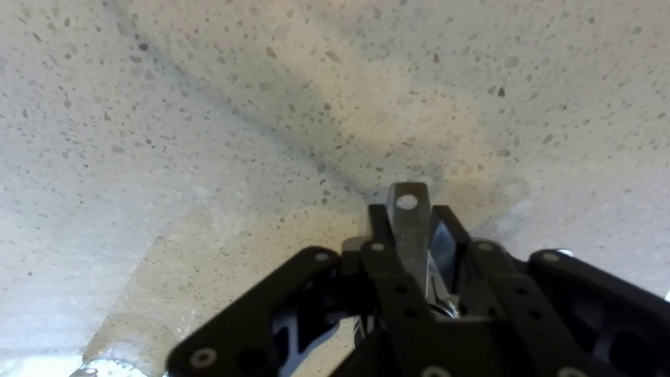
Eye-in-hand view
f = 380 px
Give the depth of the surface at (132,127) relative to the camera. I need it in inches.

6.8 inches

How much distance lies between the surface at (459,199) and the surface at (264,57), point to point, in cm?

11.3 centimeters

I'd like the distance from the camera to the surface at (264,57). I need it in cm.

15.2 centimeters

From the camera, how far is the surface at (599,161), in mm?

174 millimeters

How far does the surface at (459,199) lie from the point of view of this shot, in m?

0.190 meters

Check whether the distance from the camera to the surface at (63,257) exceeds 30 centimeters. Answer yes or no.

no

